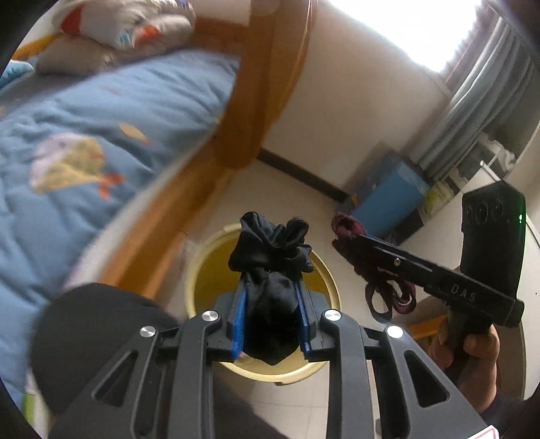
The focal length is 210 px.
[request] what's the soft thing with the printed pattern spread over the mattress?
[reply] a quilt or bed cover
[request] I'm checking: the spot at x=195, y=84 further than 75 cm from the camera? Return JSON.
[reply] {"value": false}
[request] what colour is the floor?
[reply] The floor is a pale beige.
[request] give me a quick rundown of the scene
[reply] A bedroom with a wooden bed on the left, and a gripper holding crumpled black cloth over a round tub on the tiled floor. A hand on the right holds a second black device, with a dark reddish cloth by its tip. There's a bright window at the top right and a blue container near the far wall.
